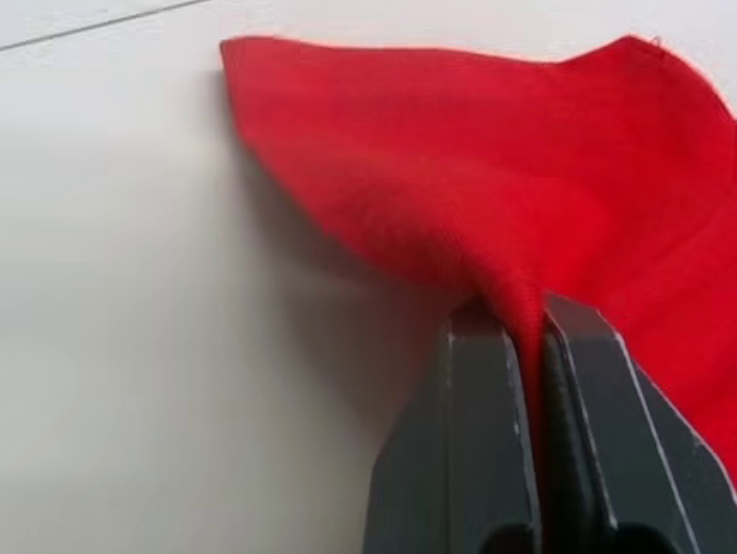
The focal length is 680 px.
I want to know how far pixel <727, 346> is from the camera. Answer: ~10.7 cm
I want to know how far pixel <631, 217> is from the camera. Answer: ~12.3 cm
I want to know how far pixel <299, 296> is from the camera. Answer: ~12.5 cm
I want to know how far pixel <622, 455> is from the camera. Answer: ~5.9 cm
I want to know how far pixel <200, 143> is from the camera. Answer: ~14.7 cm
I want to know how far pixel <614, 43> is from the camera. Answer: ~14.5 cm
